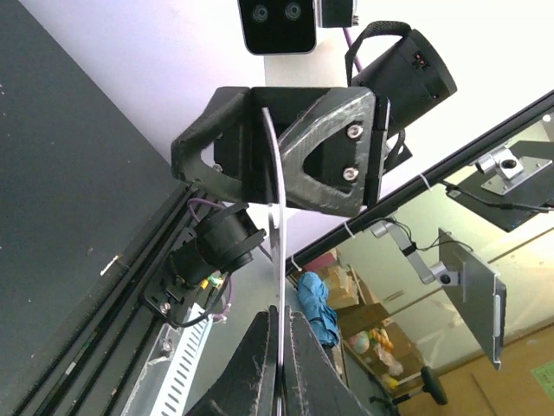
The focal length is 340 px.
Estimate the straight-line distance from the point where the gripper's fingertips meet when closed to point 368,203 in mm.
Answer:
123

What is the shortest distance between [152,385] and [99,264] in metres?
0.156

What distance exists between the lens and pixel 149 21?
66.6 cm

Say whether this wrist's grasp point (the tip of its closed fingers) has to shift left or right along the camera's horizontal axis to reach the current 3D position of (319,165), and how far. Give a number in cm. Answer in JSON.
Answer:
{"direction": "right", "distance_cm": 2.1}

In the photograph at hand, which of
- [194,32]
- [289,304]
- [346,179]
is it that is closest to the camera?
[346,179]

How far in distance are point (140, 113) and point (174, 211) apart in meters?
0.262

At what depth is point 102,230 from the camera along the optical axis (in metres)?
0.453

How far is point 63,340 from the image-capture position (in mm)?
333

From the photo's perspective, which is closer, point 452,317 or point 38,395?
point 38,395

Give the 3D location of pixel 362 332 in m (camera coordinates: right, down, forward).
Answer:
(0.833, 1.200, 3.356)

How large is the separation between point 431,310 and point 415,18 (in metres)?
3.418

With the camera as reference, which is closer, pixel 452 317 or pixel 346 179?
pixel 346 179

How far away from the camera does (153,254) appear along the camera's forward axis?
20.41 inches

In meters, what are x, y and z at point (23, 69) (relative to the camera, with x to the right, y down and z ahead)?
(-0.379, -0.210, 0.501)

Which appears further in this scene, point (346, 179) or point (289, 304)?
point (289, 304)

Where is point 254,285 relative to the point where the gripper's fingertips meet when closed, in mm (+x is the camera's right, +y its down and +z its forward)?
(-50, 126, 633)

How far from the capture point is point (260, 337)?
0.073m

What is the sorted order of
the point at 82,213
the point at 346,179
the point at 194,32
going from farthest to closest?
the point at 194,32 > the point at 82,213 > the point at 346,179

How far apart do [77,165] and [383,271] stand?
3254 millimetres

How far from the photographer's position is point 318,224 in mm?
837

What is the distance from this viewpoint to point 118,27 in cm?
67.1

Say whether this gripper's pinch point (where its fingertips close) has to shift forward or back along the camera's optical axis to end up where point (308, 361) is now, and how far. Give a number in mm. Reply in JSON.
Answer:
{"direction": "back", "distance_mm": 32}

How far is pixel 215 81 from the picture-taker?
711mm

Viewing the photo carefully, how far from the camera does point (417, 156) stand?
75.8cm

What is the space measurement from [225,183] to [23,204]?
1.100ft

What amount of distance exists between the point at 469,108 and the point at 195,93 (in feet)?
1.911

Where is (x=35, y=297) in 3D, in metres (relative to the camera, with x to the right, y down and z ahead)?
(-0.238, 0.085, 0.330)
